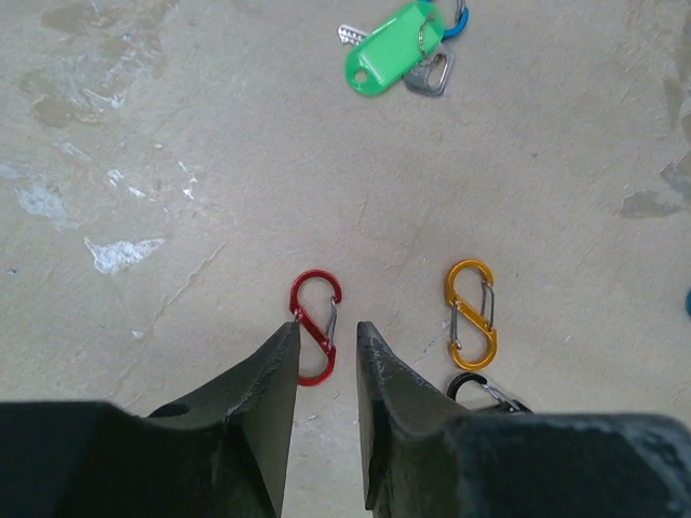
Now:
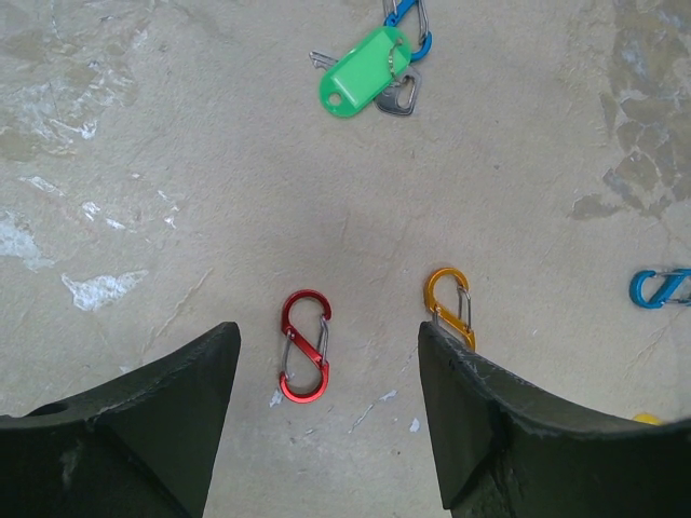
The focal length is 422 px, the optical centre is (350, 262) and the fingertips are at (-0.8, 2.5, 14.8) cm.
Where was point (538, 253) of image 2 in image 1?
[577, 251]
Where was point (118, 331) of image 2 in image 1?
[132, 296]
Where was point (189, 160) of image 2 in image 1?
[210, 133]
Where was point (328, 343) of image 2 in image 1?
[337, 327]
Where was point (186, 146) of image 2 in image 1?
[208, 119]
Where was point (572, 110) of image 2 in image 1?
[628, 96]
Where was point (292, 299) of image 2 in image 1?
[302, 279]
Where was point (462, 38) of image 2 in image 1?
[504, 15]
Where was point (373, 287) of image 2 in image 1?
[389, 274]
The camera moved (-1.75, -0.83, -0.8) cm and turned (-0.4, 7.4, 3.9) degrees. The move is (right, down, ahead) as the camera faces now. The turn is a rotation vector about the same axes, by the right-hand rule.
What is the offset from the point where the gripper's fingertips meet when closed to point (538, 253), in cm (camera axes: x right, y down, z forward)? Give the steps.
In image 1: (577, 251)
Lens distortion: small
Without the rotation = (577, 251) rotated by (0.4, -7.4, -3.9) degrees = (510, 236)
Shift in x = 510 − 538 = -28 px
Pixels from centre = 510 − 350 = 160 px
Depth = (focal length × move right − pixels from centre × move ahead) ÷ shift = (422 × (-1.75) − 160 × (-0.8)) ÷ (-28) = (-738.5 − (-128)) ÷ (-28) = -610.5 ÷ (-28) = 21.8 cm
Right of the camera = (x − centre x) × depth ÷ focal length = (538 − 350) × 21.8 ÷ 422 = 9.7 cm
Down from the camera = (y − centre y) × depth ÷ focal length = (253 − 262) × 21.8 ÷ 422 = -0.5 cm
From the fingertips = (right, down, depth) − fingertips = (9.7, -0.5, 21.8) − (-0.8, 2.5, 14.8) = (10.5, -3.0, 7.0) cm
Would closing now pinch that exact spot? no
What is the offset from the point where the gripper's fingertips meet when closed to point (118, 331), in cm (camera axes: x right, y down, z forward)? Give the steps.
In image 1: (132, 296)
Lens distortion: small
Without the rotation = (132, 296) rotated by (0.4, -7.4, -3.9) degrees = (61, 314)
Shift in x = 61 − 118 = -57 px
Pixels from centre = 61 − 350 = -289 px
Depth = (focal length × move right − pixels from centre × move ahead) ÷ shift = (422 × (-1.75) − (-289) × (-0.8)) ÷ (-57) = (-738.5 − 231.2) ÷ (-57) = -969.7 ÷ (-57) = 17.0 cm
Right of the camera ≈ -9.5 cm
Down from the camera ≈ 2.8 cm
From the fingertips = (right, down, depth) − fingertips = (-9.5, 2.8, 17.0) − (-0.8, 2.5, 14.8) = (-8.7, 0.3, 2.2) cm
Would closing now pinch that exact spot? no
